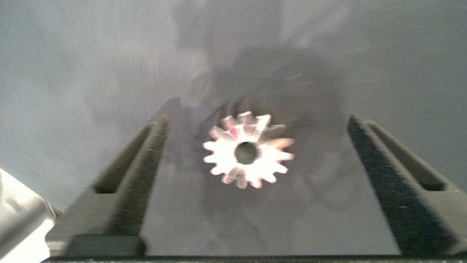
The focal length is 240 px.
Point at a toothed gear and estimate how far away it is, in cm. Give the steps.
Location: (249, 130)
Edges: (206, 149), (282, 149)
Size in pixels = 282 - 206 = 76 px
Actual size ≈ 4.3 cm
Distance = focal length · actual size / size in pixels = 240 · 4.3 / 76 = 13.6 cm
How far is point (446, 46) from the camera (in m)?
0.13
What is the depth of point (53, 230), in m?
0.06
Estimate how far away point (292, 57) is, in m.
0.14
